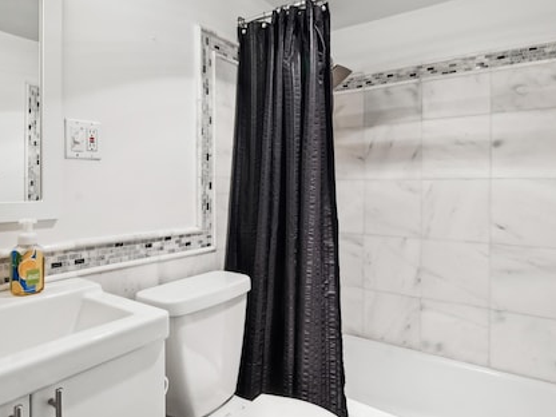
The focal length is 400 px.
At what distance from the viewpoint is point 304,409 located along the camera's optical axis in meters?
1.36

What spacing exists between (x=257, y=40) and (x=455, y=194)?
1.26 meters

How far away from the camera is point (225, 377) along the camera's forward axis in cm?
147

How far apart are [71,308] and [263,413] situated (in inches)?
27.5

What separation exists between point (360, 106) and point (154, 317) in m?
1.86

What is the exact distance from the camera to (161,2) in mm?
1515

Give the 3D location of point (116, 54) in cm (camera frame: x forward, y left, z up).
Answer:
(136, 57, 54)

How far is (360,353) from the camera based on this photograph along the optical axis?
2.30m

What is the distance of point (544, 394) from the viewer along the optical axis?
1.89m

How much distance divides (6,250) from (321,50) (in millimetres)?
1284

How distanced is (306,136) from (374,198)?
94cm

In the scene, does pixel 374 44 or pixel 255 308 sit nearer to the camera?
pixel 255 308

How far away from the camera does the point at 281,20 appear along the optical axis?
165 centimetres

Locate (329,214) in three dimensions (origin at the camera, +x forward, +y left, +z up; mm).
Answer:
(1546, -191, -21)

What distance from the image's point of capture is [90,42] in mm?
1275

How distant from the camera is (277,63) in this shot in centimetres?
166

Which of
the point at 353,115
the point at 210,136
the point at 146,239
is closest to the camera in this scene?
the point at 146,239

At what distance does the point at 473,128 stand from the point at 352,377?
57.4 inches

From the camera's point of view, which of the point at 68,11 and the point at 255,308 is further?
the point at 255,308

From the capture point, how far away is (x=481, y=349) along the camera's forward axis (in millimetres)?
2088

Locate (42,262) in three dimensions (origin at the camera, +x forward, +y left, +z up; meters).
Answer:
(1.07, 0.66, -0.15)

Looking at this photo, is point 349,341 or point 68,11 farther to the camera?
point 349,341

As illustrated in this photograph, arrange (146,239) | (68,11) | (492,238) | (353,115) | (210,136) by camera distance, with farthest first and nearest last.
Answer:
(353,115) > (492,238) > (210,136) > (146,239) > (68,11)
